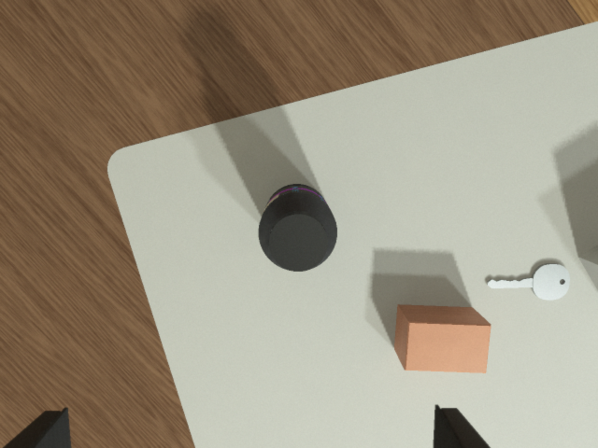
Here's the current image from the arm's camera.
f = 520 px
What's the camera's distance to the bottle @ [297, 229], in centimetres? Just the number.
26
How far is the surface at [489, 177] located from the key @ [540, 282], in centimetres? Just the number.
8
Find the depth of the block @ [441, 339]. I need it in centimetres. Just the number.
34
Next, the distance between the block @ [441, 339] and the bottle @ [297, 229]. I need it in centimetres. Just the number.
14
Distance from the surface at [536, 344] to the surface at [78, 313], in centimetres? Just the number.
33
Distance from camera to the surface at [499, 203]: does it exceed 90cm?
no
